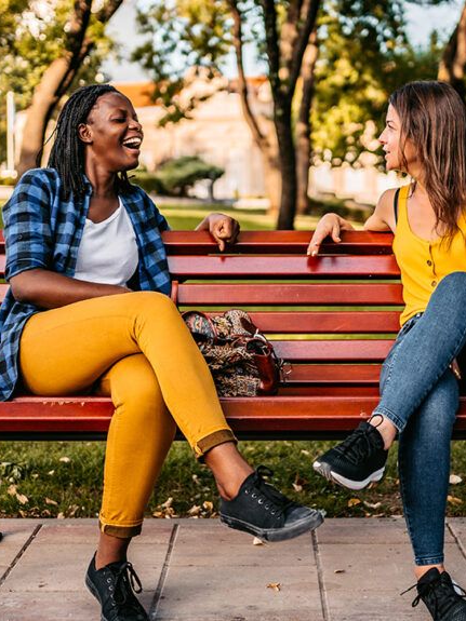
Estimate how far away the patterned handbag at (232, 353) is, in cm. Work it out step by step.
Edges: (182, 313), (276, 392)
True size ≈ 39.2 cm
Size in the image = √((276 − 182)² + (392 − 313)²) = 123 px
Focal length ≈ 1150 px
Depth = focal length × true size ÷ size in the image = 1150 × 39.2 ÷ 123 = 366.5 cm
